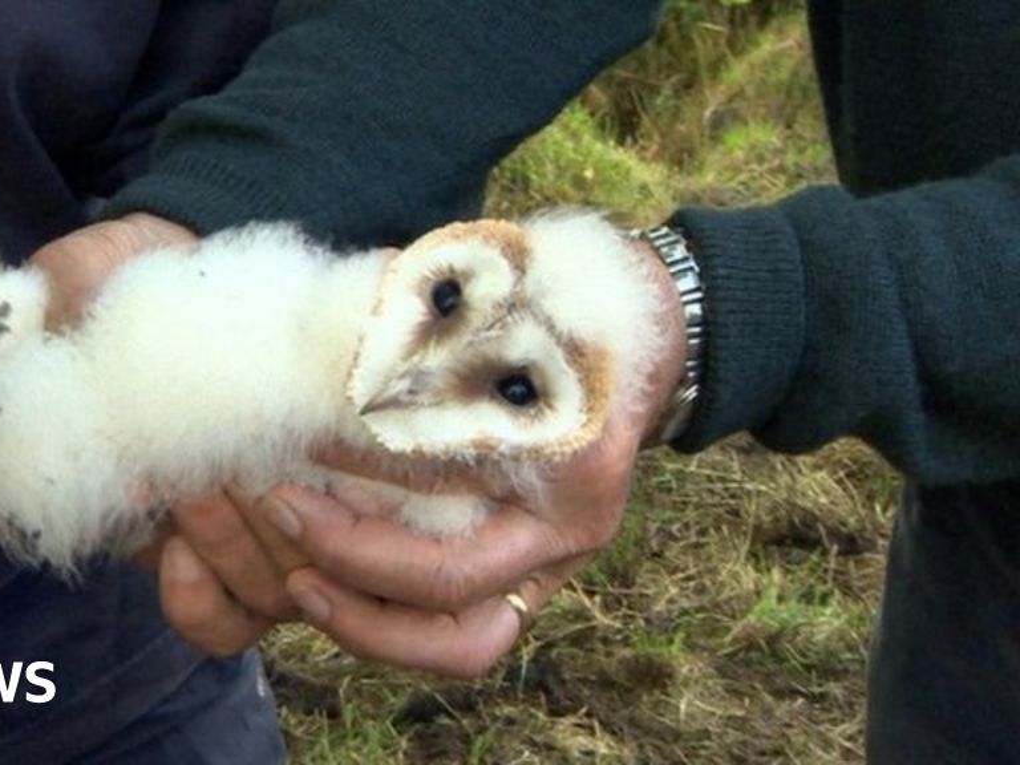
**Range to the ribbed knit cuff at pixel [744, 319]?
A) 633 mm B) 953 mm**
B

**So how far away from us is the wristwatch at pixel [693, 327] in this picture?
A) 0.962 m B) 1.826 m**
A

